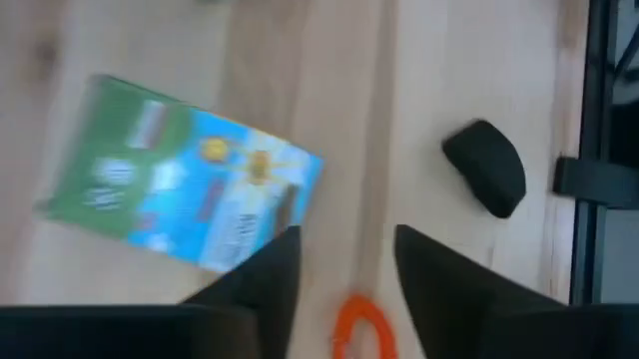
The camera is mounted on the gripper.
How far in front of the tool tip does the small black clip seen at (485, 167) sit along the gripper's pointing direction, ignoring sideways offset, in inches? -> About 3.0 in along the axis.
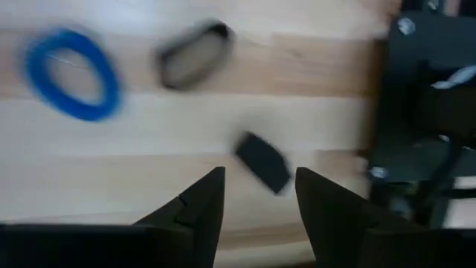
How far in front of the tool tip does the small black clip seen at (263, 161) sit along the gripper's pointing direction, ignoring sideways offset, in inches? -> About 2.7 in along the axis.
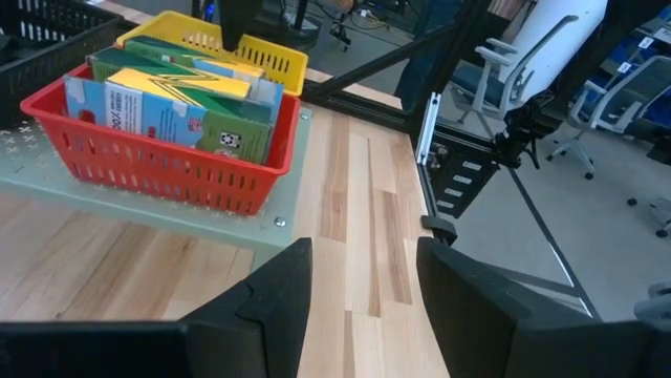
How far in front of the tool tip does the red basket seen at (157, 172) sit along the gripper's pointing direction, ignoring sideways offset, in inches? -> About 4.6 in along the axis.
